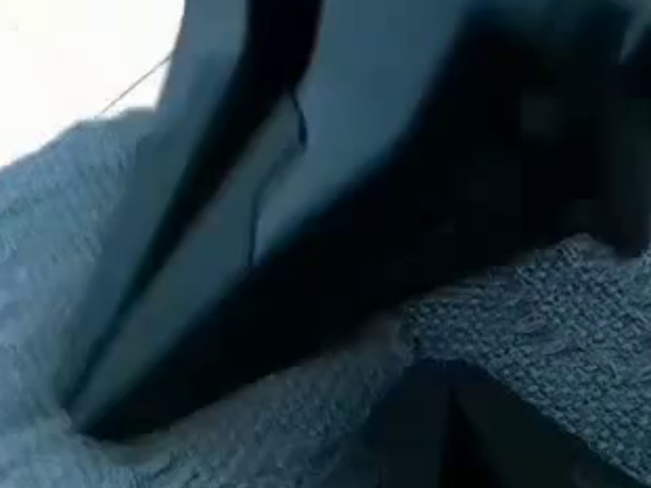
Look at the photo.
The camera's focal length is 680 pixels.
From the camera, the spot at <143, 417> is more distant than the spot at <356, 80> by 31 millimeters.
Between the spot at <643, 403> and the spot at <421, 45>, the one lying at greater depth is the spot at <643, 403>.
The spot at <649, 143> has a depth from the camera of 78 millimeters.
